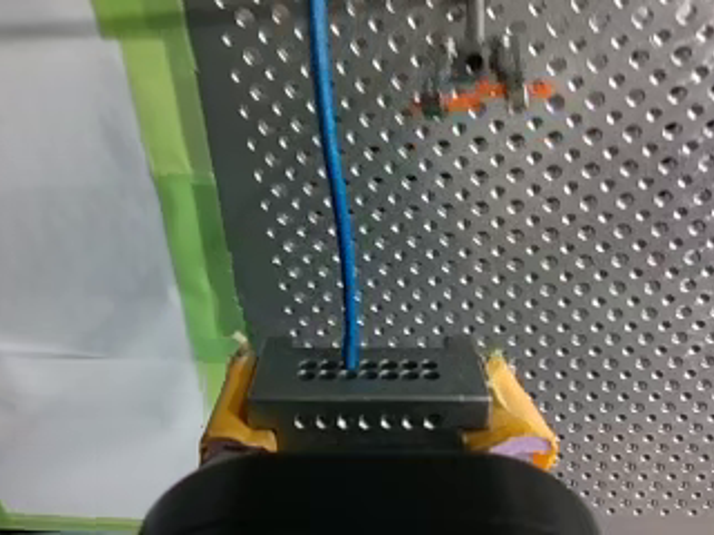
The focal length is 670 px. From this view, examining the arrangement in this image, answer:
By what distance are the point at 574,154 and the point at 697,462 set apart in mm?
259

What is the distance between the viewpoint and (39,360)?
0.527 metres

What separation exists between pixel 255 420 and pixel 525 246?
0.318 metres

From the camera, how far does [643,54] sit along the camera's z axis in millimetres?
343

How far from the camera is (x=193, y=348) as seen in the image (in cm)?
48.9

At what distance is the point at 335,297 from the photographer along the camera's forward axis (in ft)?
1.465

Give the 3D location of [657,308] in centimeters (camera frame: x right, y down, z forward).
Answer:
(18.6, 2.6, 41.7)

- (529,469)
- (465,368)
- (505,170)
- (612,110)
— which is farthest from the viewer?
(505,170)

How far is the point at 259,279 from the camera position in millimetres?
448

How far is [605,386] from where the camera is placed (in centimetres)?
45.7

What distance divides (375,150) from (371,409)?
294mm

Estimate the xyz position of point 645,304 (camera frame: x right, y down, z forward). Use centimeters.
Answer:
(17.9, 2.3, 41.6)

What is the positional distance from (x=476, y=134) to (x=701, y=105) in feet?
0.375

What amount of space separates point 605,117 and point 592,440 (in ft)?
0.792

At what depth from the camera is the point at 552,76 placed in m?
0.353

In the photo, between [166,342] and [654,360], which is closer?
[654,360]

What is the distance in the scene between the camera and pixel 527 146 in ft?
1.227

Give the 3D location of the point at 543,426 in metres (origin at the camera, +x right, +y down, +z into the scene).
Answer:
(0.032, 0.028, 0.116)

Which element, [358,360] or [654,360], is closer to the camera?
[358,360]

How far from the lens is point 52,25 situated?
377 mm

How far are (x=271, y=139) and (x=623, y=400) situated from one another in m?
0.293

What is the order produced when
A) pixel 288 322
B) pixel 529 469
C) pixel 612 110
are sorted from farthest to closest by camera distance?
pixel 288 322
pixel 612 110
pixel 529 469

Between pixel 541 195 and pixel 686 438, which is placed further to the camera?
pixel 686 438
